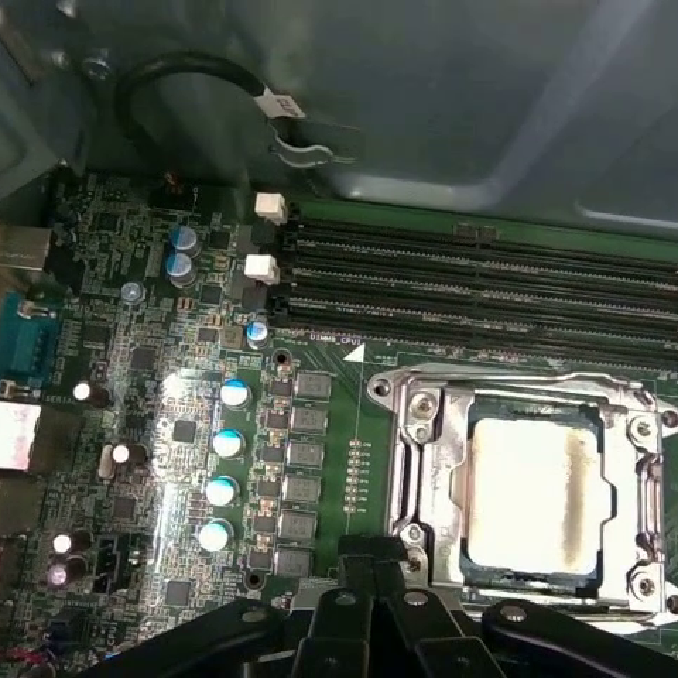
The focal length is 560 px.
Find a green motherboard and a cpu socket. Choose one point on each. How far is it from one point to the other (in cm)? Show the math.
Green motherboard: at (163, 352), depth ≈ 17.8 cm
Cpu socket: at (527, 495), depth ≈ 16.7 cm
Offset in the image plane ≈ 12.1 cm
Depth offset = 17.8 − 16.7 = 1.1 cm
Straight-line distance = √(offset in the image plane² + depth offset²) = √(12.1² + 1.1²) = 12.1 cm
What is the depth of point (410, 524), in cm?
16.7
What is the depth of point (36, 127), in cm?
12.7
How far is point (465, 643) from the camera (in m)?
0.097
